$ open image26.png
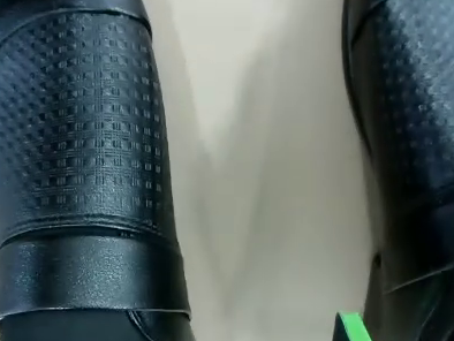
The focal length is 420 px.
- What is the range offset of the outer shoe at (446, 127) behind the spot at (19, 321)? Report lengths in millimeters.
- 27 millimetres
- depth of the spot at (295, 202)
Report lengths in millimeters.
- 200 millimetres
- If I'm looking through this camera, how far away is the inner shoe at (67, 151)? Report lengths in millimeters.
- 124 millimetres
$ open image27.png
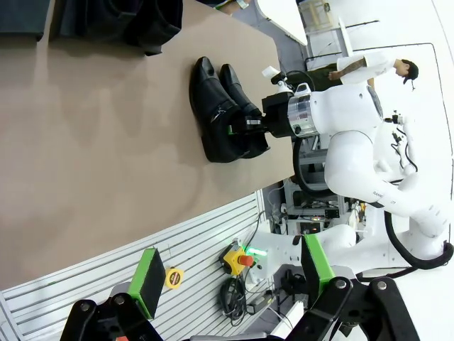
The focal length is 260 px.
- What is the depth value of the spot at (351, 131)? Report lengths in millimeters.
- 444 millimetres
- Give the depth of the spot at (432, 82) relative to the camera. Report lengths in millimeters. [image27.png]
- 2706 millimetres
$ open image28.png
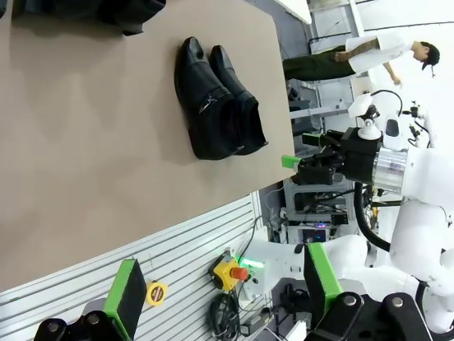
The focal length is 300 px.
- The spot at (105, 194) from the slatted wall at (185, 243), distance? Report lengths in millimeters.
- 376 millimetres
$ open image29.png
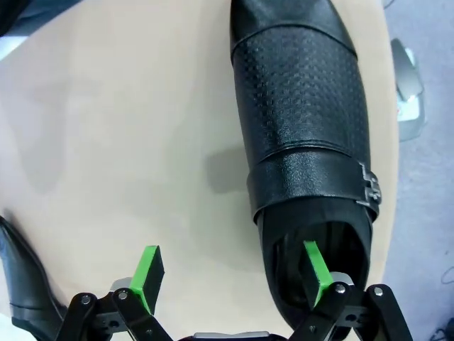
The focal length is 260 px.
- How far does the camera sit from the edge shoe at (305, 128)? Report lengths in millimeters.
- 128 millimetres
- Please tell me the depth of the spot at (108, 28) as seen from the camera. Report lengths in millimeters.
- 184 millimetres
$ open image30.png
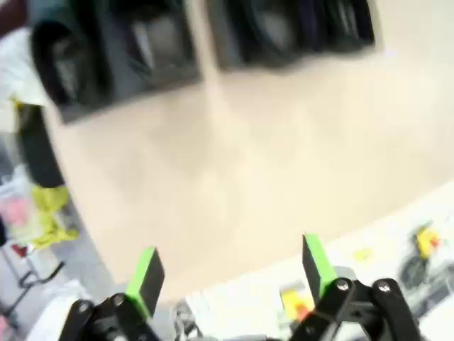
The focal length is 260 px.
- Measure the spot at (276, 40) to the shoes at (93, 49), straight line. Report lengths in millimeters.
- 221 millimetres
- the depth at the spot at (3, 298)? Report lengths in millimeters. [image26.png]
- 113 millimetres
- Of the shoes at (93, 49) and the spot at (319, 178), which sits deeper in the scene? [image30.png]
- the spot at (319, 178)
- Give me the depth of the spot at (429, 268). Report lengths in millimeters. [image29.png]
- 1176 millimetres
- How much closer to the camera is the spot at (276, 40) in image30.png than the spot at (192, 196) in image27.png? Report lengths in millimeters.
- 366 millimetres
